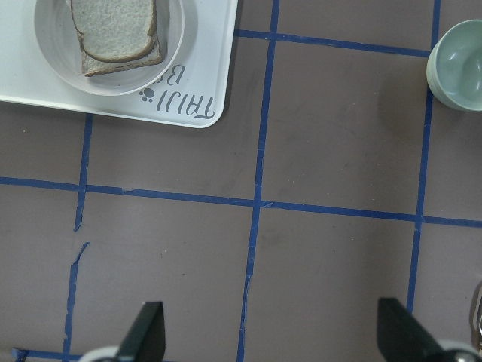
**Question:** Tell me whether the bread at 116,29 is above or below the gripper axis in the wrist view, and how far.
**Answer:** 21.8 cm up

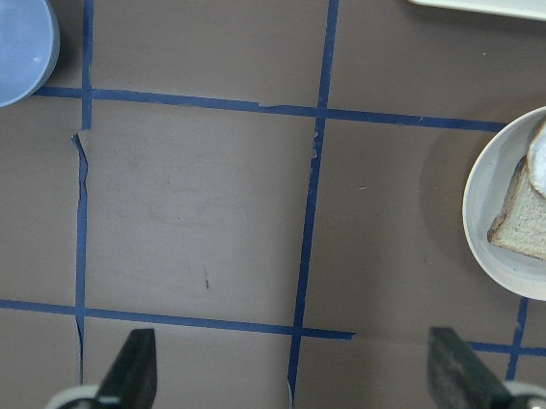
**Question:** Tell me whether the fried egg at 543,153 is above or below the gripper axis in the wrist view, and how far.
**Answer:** 5.1 cm up

